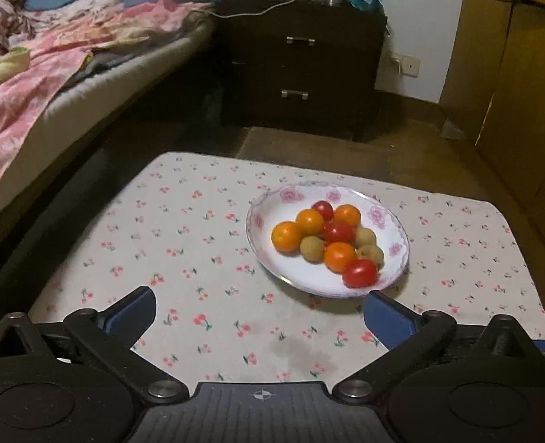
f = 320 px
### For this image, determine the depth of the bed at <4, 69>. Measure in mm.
around 268 millimetres

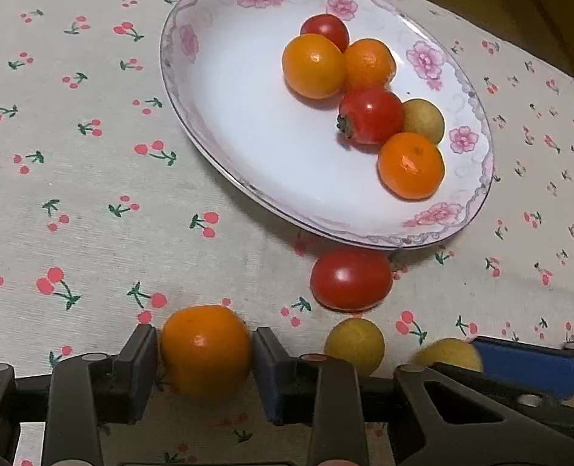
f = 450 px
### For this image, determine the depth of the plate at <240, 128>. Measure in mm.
around 214 millimetres

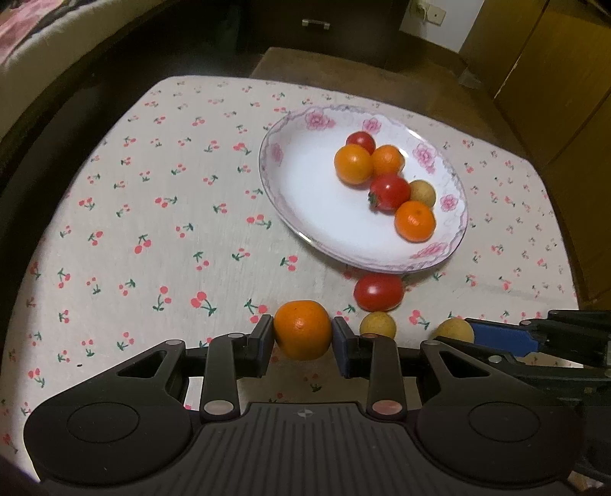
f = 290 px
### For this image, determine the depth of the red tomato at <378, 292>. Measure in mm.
around 188 millimetres

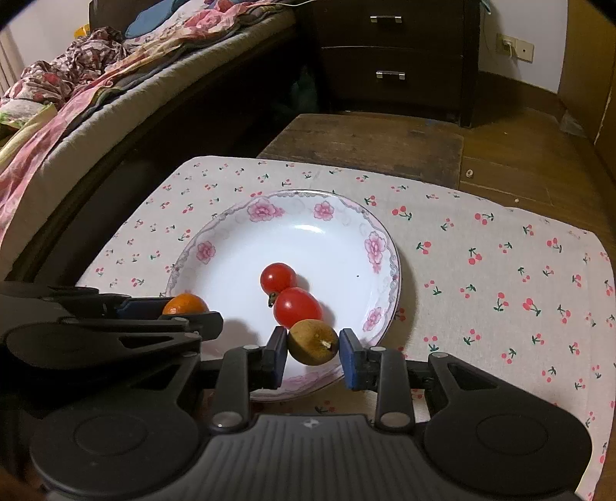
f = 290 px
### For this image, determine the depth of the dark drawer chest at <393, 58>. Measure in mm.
around 687 millimetres

